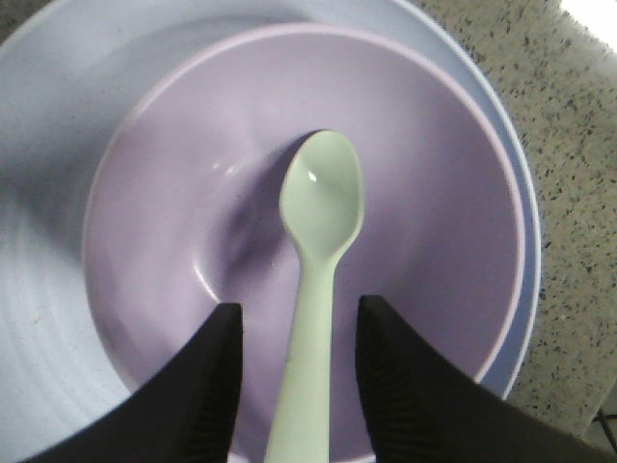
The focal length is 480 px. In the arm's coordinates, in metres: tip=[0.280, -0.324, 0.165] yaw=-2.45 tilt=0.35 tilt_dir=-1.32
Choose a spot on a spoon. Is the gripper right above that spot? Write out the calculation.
Spoon: pixel (322, 192)
Where the gripper would land: (268, 273)
Offset right in the picture ~ 0.019 m
Offset up in the picture ~ 0.032 m
Picture right, in the arm's axes = (cos(yaw), sin(yaw)) = (cos(-2.45), sin(-2.45)) = (-0.770, -0.638)
Picture up, in the arm's axes = (-sin(yaw), cos(yaw)) = (0.638, -0.770)
Move = offset right * picture right + offset up * picture up = 0.019 * (-0.770, -0.638) + 0.032 * (0.638, -0.770) = (0.006, -0.037) m
Target = tip + move = (0.280, -0.324) + (0.006, -0.037) = (0.286, -0.361) m
Distance to move = sqrt(0.006**2 + (-0.037)**2) = 0.037 m
Lined up (within 0.02 m)? 0.037 >= 0.02, so no
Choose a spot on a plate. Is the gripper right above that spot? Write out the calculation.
Plate: pixel (78, 67)
Where the gripper would land: (268, 273)
Offset right in the picture ~ -0.070 m
Offset up in the picture ~ 0.077 m
Picture right, in the arm's axes = (cos(yaw), sin(yaw)) = (cos(-2.45), sin(-2.45)) = (-0.770, -0.638)
Picture up, in the arm's axes = (-sin(yaw), cos(yaw)) = (0.638, -0.770)
Move = offset right * picture right + offset up * picture up = -0.070 * (-0.770, -0.638) + 0.077 * (0.638, -0.770) = (0.103, -0.015) m
Target = tip + move = (0.280, -0.324) + (0.103, -0.015) = (0.383, -0.339) m
Distance to move = sqrt(0.103**2 + (-0.015)**2) = 0.104 m
Lined up (within 0.02 m)? 0.104 >= 0.02, so no
